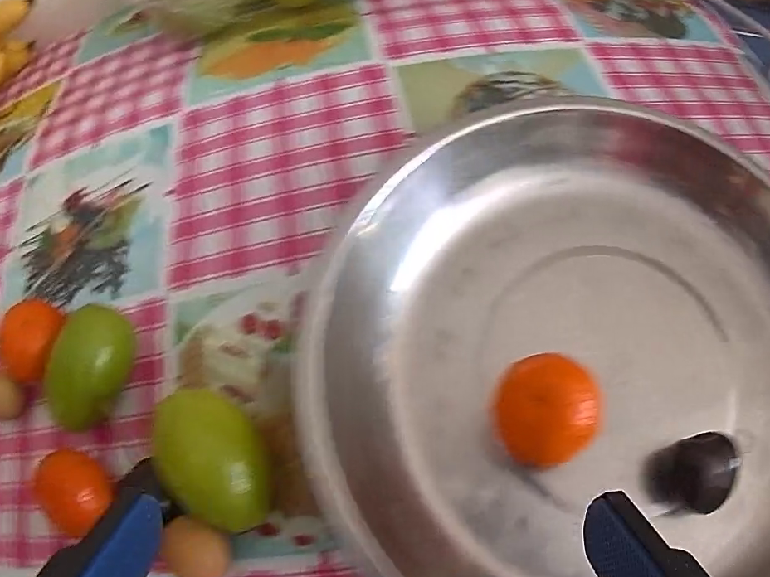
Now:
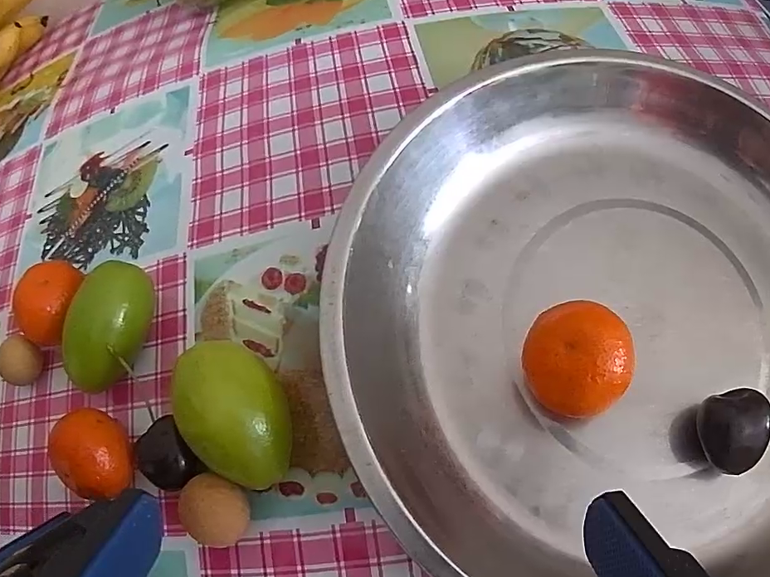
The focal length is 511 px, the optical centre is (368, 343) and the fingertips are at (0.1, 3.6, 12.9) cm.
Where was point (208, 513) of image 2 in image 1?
[189, 554]
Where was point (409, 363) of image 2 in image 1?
[383, 411]
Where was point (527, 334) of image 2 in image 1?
[497, 385]
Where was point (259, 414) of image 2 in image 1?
[237, 459]
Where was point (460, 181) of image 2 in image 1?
[436, 229]
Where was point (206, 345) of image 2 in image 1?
[184, 390]
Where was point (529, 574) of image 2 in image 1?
out of view
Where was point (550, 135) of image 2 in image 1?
[526, 183]
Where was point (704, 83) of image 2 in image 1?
[678, 129]
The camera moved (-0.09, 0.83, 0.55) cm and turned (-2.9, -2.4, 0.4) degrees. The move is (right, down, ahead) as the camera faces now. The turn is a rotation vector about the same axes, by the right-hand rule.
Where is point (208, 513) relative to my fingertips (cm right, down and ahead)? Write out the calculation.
Same point in image 1: (189, 554)
Lens distortion: too large to triangulate
Depth by eye ≈ 15.9 cm
Right of the camera ≈ -5.4 cm
Down from the camera ≈ 5.7 cm
From the fingertips = (right, down, depth) − fingertips = (-5.4, 5.7, 15.9) − (0.1, 3.6, 12.9) = (-5.5, 2.1, 3.0) cm
Between the fingers? no
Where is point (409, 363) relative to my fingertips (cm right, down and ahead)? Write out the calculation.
Same point in image 1: (383, 411)
Lens distortion: small
Without the rotation = (383, 411) rotated by (2.9, 2.4, -0.4) degrees = (405, 385)
Disparity in y = 385 − 363 = 22 px
Pixels from centre = 385 − 343 = 42 px
Depth = (focal length × move down − pixels from centre × move ahead) / disparity = (511 × 0.83 − 42 × 0.55) / 22 = (424.13 − 23.1) / 22 = 401.03 / 22 = 18.2 cm
Right of the camera = (x − centre x) × depth / focal length = (409 − 368) × 18.2 / 511 = 1.5 cm
Down from the camera = (y − centre y) × depth / focal length = (363 − 343) × 18.2 / 511 = 0.7 cm
From the fingertips = (right, down, depth) − fingertips = (1.5, 0.7, 18.2) − (0.1, 3.6, 12.9) = (1.4, -2.9, 5.3) cm
Between the fingers? no
